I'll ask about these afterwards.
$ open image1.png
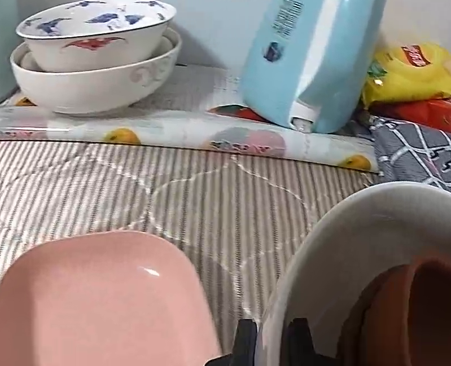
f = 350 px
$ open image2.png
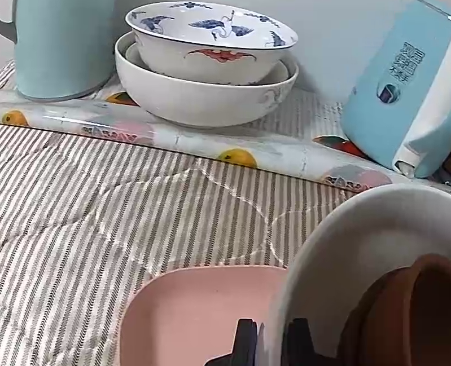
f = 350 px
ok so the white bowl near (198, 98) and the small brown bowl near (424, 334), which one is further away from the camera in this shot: The white bowl lies farther out.
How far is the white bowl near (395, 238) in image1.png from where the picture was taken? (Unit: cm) I'd say 12.0 cm.
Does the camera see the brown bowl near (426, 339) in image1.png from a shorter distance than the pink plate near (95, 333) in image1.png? yes
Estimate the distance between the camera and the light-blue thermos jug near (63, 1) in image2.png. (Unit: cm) Close to 29.6 cm.
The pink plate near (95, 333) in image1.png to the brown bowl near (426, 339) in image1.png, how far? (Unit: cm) I get 19.7 cm.
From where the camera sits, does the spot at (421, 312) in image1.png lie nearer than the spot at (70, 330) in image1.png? yes
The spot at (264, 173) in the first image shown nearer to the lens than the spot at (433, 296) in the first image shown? no
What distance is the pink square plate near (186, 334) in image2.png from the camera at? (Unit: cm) Estimated at 21.0 cm.
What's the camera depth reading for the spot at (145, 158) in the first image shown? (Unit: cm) 33.9 cm or so.
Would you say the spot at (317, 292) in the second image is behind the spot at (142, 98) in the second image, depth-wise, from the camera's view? no
